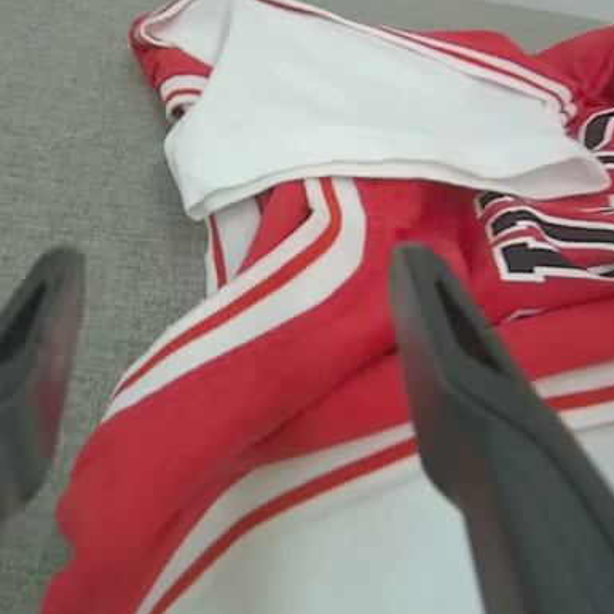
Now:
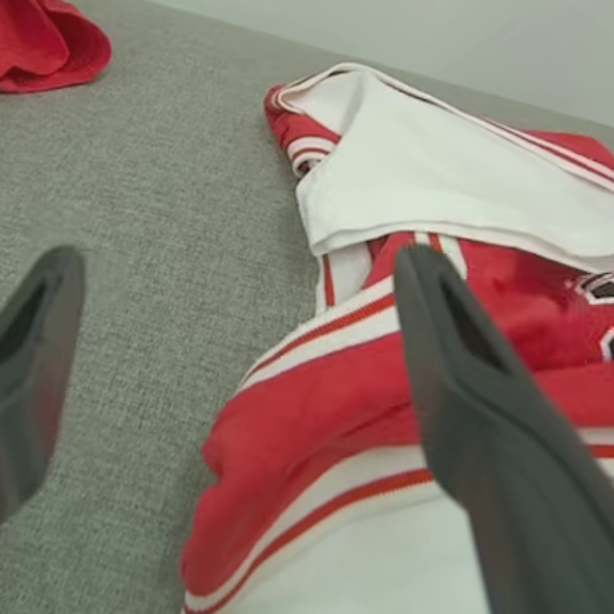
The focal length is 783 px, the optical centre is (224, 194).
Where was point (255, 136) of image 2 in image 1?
[124, 78]
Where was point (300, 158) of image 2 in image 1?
[173, 102]
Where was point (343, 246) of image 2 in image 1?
[224, 206]
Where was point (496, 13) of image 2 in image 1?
out of view
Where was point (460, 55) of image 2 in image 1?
out of view
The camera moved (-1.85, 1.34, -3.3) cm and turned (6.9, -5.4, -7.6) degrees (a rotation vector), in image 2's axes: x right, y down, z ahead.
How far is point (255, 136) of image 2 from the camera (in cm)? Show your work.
In image 1: (124, 78)
Lens distortion: small
With the camera's turn undone = (124, 78) rotated by (-6.9, 5.4, 7.6) degrees = (209, 166)
Parallax in x = 209 − 255 = -46 px
Pixels from centre = 209 − 224 = -15 px
Depth = (focal length × move right − pixels from centre × move ahead) ÷ parallax = (783 × (-1.85) − (-15) × (-3.3)) ÷ (-46) = (-1448.55 − 49.5) ÷ (-46) = -1498.05 ÷ (-46) = 32.6 cm
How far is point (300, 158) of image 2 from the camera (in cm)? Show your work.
In image 1: (173, 102)
Lens distortion: small
With the camera's turn undone = (173, 102) rotated by (-6.9, 5.4, 7.6) degrees = (253, 196)
Parallax in x = 253 − 300 = -47 px
Pixels from centre = 253 − 224 = 29 px
Depth = (focal length × move right − pixels from centre × move ahead) ÷ parallax = (783 × (-1.85) − 29 × (-3.3)) ÷ (-47) = (-1448.55 − (-95.7)) ÷ (-47) = -1352.85 ÷ (-47) = 28.8 cm
